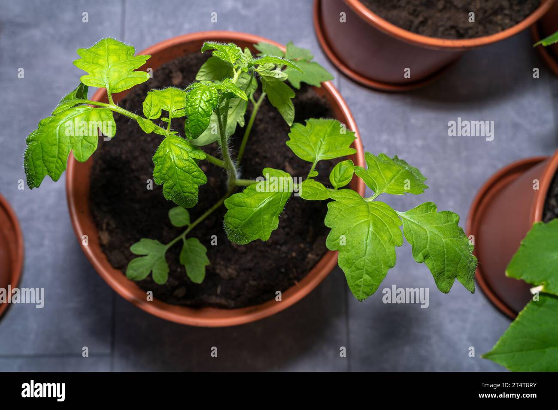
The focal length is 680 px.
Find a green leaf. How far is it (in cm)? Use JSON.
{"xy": [362, 239], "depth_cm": 35.8}
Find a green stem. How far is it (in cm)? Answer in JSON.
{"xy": [249, 126], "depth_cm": 44.5}
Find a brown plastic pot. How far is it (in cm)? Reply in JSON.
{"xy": [128, 285], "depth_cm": 46.3}
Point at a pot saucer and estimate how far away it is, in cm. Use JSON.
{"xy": [477, 212], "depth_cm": 54.1}
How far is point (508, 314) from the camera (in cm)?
53.1
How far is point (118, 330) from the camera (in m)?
0.522
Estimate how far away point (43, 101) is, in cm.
54.2
